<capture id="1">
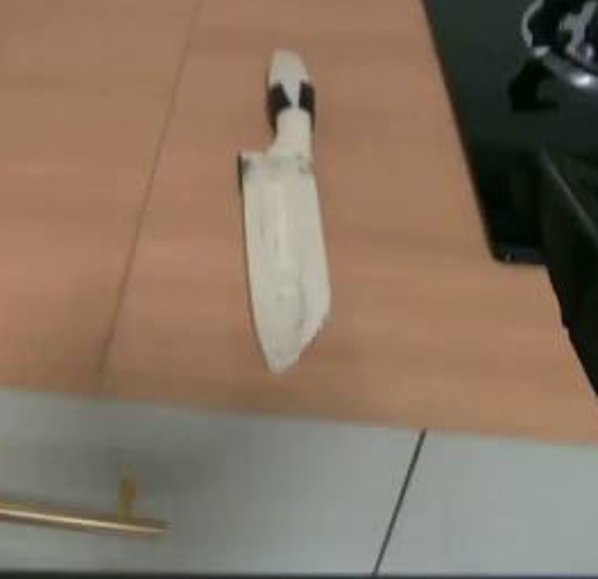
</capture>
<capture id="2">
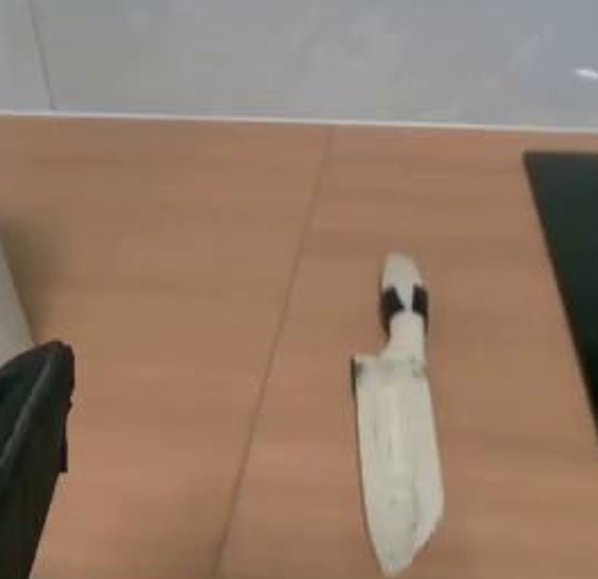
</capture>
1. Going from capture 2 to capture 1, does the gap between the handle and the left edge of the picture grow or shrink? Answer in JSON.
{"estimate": "shrink"}
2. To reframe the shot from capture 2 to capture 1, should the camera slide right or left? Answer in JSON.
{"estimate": "right"}
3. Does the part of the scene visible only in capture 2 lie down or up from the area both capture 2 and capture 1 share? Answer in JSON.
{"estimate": "up"}
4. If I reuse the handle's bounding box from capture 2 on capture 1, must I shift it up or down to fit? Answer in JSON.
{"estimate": "up"}
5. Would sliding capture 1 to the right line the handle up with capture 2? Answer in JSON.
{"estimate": "yes"}
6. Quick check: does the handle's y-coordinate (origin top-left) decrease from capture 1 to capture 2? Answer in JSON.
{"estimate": "no"}
